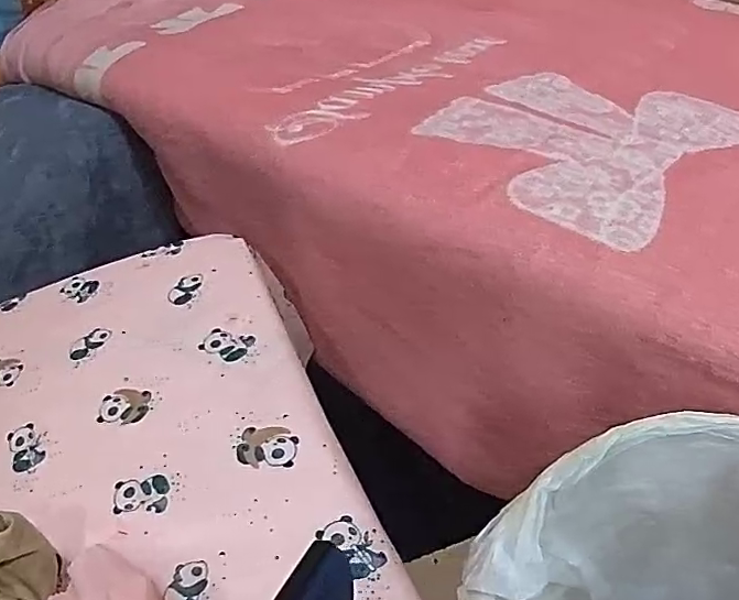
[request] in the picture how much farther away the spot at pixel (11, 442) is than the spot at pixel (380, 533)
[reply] 0.060 metres.
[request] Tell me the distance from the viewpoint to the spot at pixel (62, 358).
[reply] 0.425 metres.
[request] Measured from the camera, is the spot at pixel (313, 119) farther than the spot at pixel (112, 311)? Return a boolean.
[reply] True
